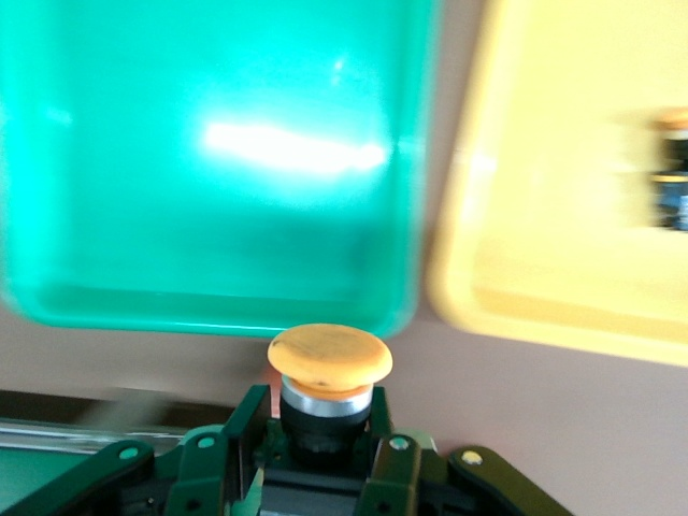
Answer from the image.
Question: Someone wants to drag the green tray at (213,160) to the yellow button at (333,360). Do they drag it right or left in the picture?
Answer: Right.

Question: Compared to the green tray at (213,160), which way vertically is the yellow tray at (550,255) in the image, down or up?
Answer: Down.

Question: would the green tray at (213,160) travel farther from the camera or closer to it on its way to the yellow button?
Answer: Closer.

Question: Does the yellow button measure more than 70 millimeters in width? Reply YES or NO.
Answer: NO.

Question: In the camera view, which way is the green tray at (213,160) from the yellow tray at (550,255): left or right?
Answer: Left.

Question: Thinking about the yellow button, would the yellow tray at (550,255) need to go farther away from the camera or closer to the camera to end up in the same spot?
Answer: Closer.

